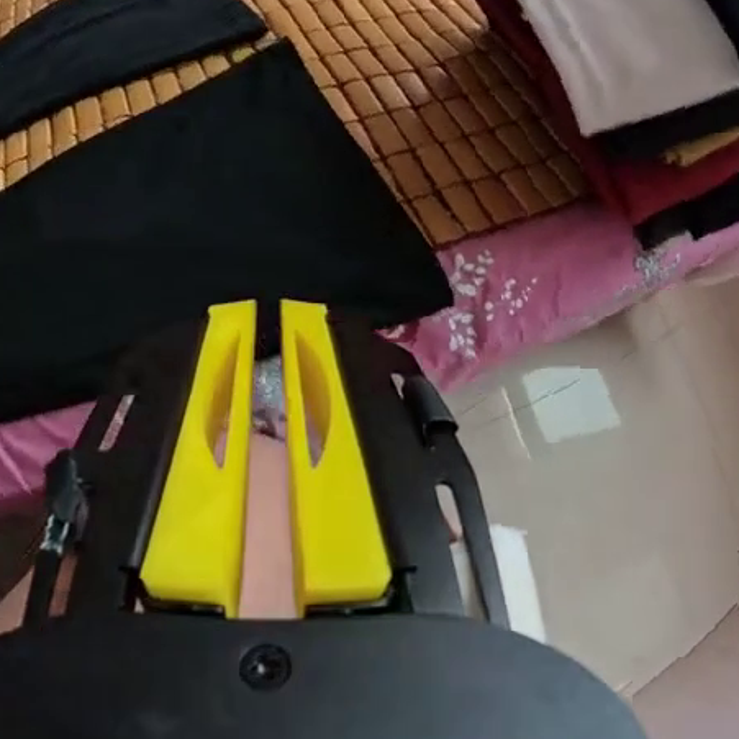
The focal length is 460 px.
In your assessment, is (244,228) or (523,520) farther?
(523,520)

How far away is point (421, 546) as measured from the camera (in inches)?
2.70

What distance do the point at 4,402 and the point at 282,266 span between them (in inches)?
8.42

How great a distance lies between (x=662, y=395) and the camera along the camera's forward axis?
917 mm

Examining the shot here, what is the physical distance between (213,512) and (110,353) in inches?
9.53

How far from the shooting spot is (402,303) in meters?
0.300

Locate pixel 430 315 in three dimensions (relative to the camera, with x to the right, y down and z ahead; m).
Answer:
(0.041, -0.035, 0.310)

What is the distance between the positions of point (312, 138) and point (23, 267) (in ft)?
0.778

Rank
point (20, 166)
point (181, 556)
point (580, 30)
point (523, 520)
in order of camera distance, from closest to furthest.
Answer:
point (181, 556)
point (580, 30)
point (20, 166)
point (523, 520)

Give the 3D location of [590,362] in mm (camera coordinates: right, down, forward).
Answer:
(457, -4, 910)

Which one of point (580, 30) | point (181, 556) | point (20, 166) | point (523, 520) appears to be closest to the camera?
point (181, 556)

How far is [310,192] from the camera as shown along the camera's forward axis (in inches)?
11.92

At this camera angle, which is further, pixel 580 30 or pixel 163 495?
pixel 580 30

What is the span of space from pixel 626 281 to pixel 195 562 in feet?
1.335

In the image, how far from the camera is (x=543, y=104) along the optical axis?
35.5cm

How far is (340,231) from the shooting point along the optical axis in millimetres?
299

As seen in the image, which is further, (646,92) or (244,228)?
(244,228)

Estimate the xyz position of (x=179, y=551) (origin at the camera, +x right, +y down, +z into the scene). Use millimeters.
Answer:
(-27, 28, 62)

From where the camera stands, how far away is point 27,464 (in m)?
0.259

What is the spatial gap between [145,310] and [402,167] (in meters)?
0.211

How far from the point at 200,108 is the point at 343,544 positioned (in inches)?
13.97

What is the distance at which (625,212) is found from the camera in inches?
11.58

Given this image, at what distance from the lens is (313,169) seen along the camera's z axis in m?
0.307
